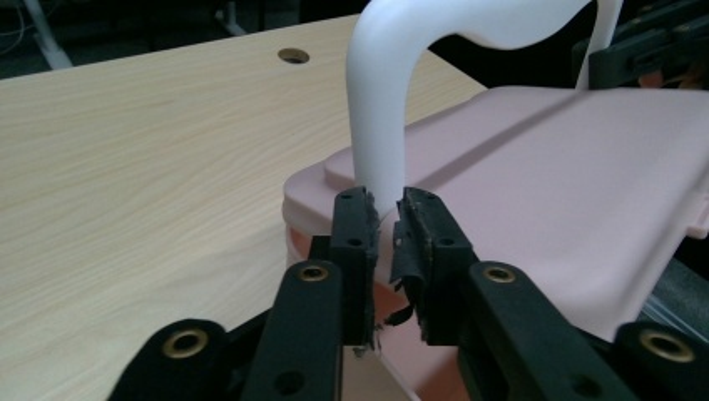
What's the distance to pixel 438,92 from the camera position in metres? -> The camera is 0.580 meters from pixel 438,92.
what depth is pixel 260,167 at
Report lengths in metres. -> 0.398 meters or so.
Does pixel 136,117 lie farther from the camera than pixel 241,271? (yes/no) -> yes
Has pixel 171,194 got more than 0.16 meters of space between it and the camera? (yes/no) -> yes
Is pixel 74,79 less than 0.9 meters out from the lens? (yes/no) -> yes
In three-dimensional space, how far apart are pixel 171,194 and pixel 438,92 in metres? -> Around 0.423 meters, point to point.
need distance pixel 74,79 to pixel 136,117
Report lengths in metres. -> I get 0.107 meters.
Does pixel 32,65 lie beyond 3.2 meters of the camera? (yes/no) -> no
